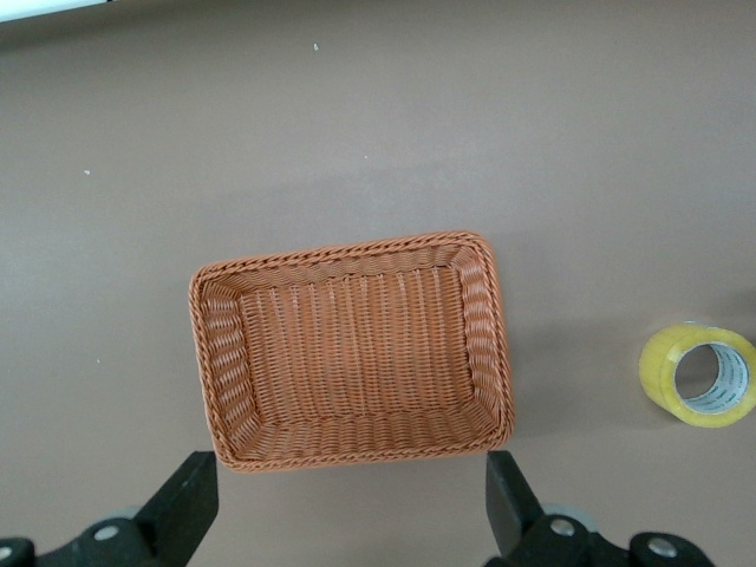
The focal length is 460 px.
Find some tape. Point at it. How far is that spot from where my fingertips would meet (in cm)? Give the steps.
Where the fingertips would meet: at (352, 461), depth ≈ 16.4 cm
Tape: at (728, 401), depth ≈ 51.3 cm
Ahead = object depth − fingertip depth = 51.3 − 16.4 = 34.9 cm
Right of the fingertips ≈ 40.2 cm
Down from the fingertips ≈ 6.5 cm
Total distance = √(ahead² + right² + down²) = √(34.9² + 40.2² + 6.5²) = 53.6 cm
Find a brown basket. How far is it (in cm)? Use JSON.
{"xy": [358, 353], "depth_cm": 55.3}
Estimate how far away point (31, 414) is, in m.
0.60
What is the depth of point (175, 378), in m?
0.58
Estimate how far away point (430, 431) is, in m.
0.51
